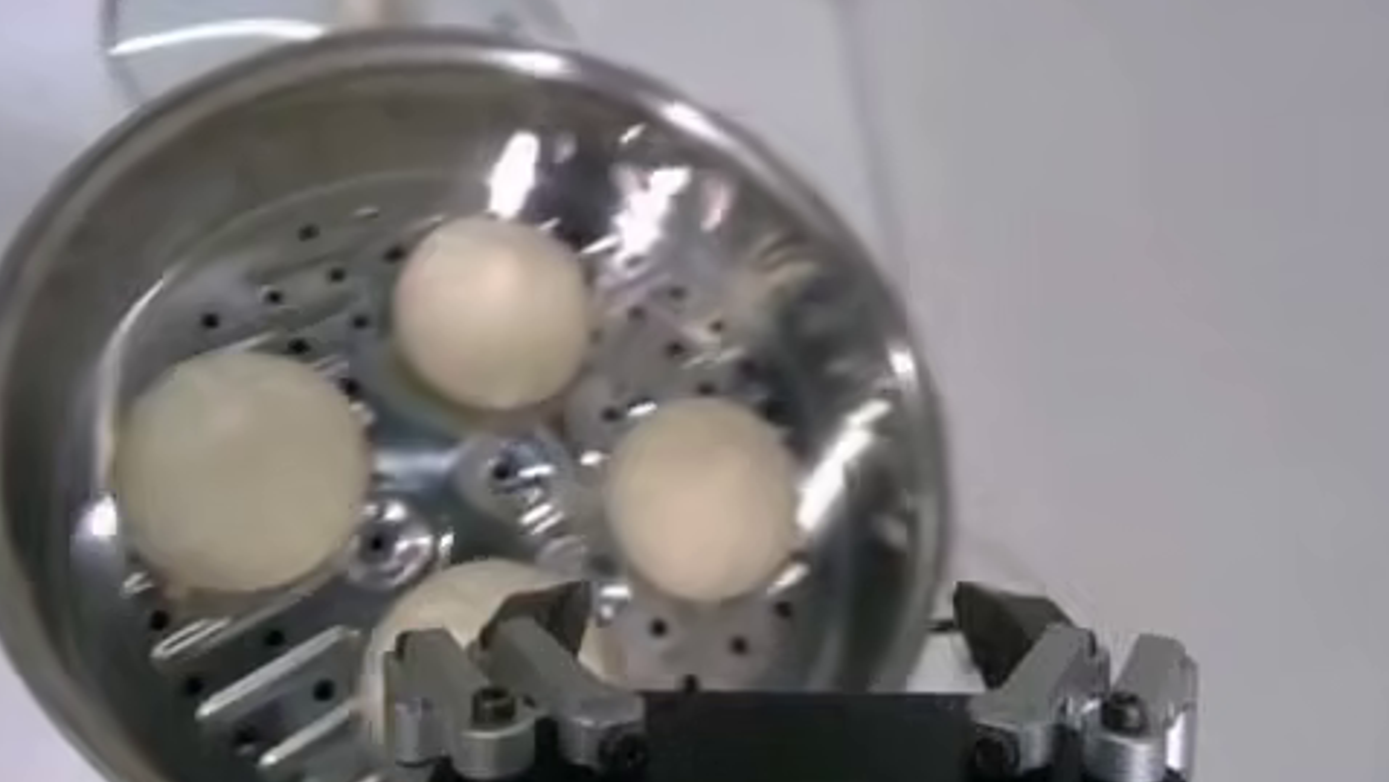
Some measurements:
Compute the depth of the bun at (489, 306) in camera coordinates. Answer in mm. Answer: About 347 millimeters
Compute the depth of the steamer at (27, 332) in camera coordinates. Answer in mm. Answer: About 268 millimeters
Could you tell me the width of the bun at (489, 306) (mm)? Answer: About 73 millimeters
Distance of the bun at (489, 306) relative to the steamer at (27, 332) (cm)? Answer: About 13.8 centimeters
